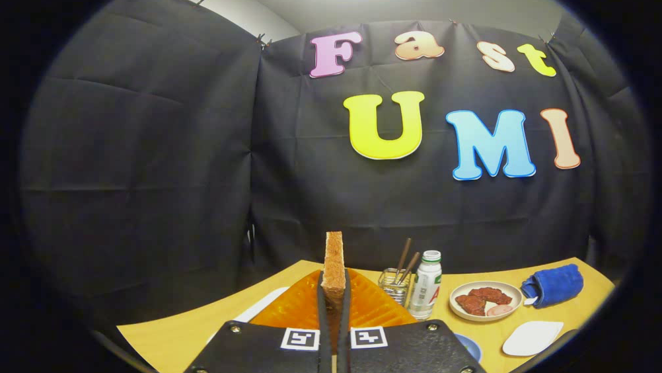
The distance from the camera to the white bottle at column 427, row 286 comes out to 36.6cm.
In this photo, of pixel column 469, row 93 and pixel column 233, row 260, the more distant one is pixel column 233, row 260.
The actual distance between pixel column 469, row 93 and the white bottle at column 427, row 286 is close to 79.1cm.
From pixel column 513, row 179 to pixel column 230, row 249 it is 120.0cm.
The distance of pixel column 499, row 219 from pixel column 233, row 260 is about 111.7cm.
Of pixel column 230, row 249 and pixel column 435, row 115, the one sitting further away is pixel column 230, row 249.
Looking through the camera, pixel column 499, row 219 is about 59.8cm away.
